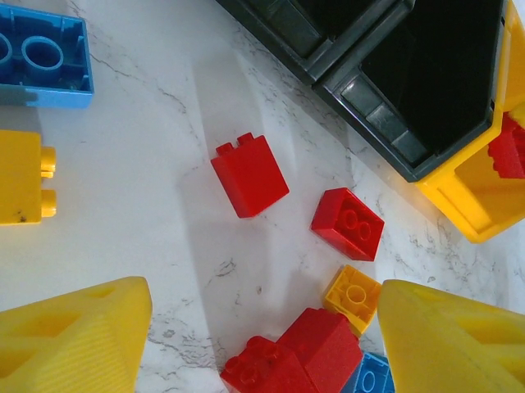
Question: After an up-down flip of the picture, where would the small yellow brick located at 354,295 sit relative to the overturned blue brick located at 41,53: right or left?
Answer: right

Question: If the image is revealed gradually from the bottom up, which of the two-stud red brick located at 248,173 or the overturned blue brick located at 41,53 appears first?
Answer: the two-stud red brick

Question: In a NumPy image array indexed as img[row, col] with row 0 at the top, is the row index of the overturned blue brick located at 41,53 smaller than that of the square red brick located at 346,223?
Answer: yes

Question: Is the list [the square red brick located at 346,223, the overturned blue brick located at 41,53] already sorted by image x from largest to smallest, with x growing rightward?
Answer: yes

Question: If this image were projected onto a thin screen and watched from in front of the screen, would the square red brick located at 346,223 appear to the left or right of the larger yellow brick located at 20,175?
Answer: right

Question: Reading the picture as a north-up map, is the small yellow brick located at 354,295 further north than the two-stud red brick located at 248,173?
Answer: no

